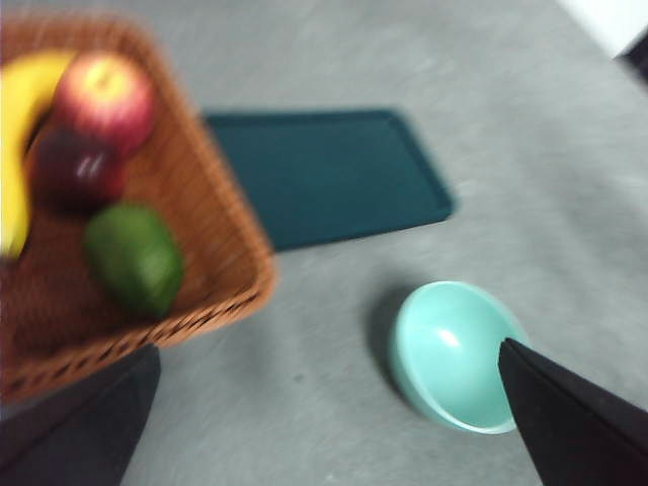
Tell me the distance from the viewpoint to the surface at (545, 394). The camera is 10 cm from the surface at (545, 394).
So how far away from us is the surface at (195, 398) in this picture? Looks like 32 cm.
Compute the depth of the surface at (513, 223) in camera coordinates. 55 cm, roughly.
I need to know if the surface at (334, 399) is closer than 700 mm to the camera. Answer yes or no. yes
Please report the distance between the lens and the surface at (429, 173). Approximately 53 cm.
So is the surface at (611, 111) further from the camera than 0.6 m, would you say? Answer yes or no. yes
